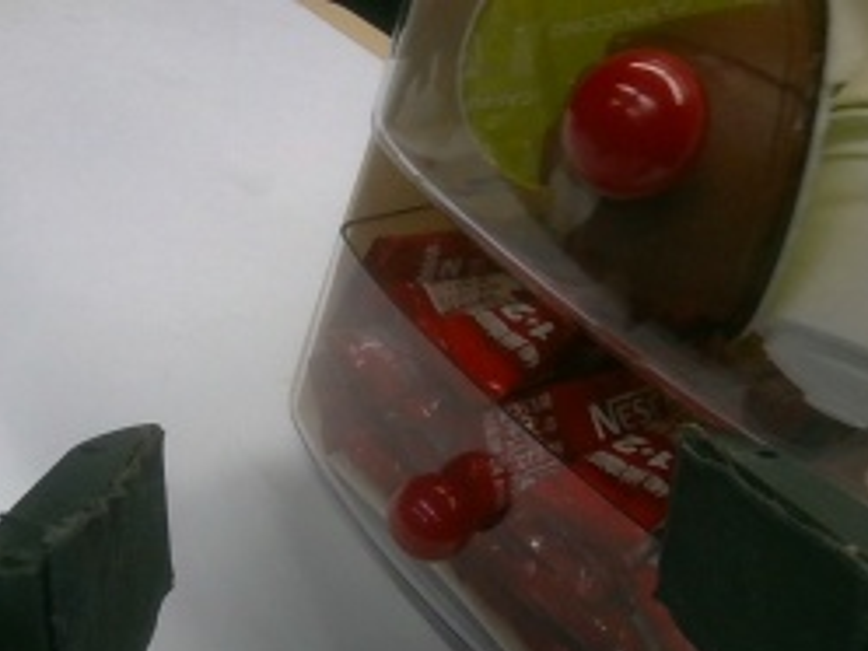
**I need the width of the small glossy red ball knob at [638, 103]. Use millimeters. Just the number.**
16

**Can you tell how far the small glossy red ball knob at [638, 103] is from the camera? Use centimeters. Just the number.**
9.1

